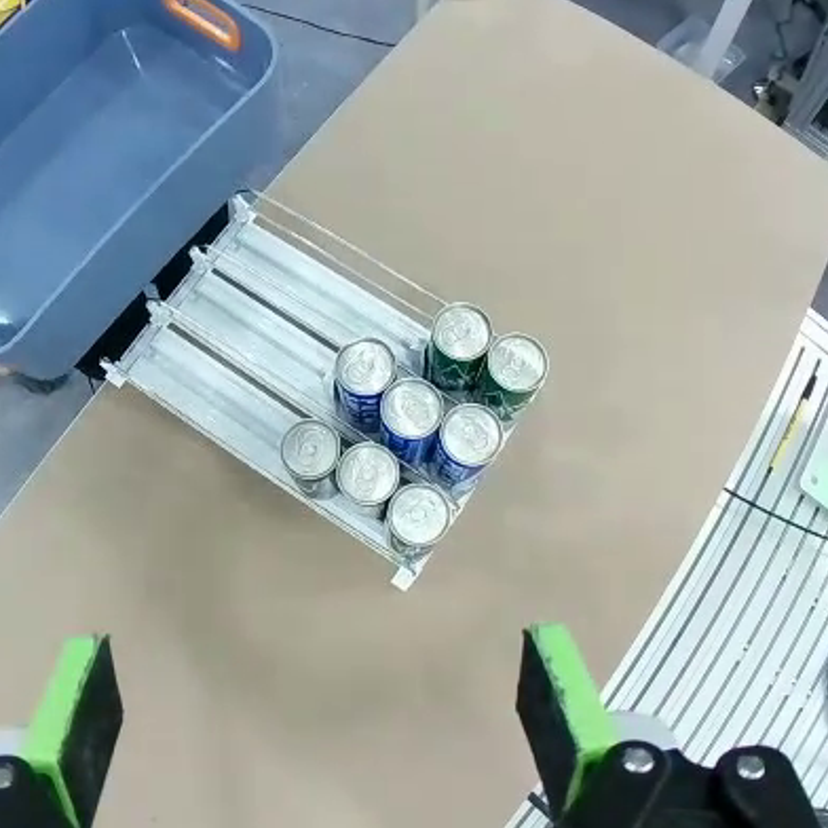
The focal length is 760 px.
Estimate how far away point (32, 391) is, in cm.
176.3
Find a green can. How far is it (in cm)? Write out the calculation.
Pixel: (516, 360)
Endpoints: (488, 353), (536, 395)
Apparent size = √((536 − 488)² + (395 − 353)²) = 64 px
Physical size ≈ 5.3 cm
Distance = focal length × physical size / apparent size = 760 × 5.3 / 64 = 62.9 cm
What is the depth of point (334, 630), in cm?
70.6
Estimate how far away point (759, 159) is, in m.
0.813
